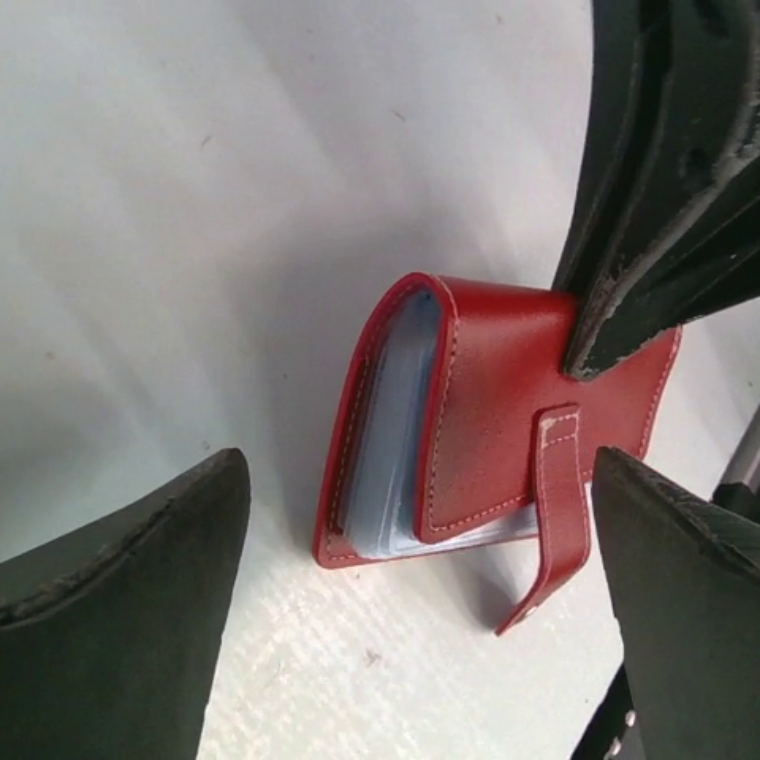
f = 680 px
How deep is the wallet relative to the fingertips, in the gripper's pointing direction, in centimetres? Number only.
1.6
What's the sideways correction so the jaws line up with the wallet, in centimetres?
right 1.3
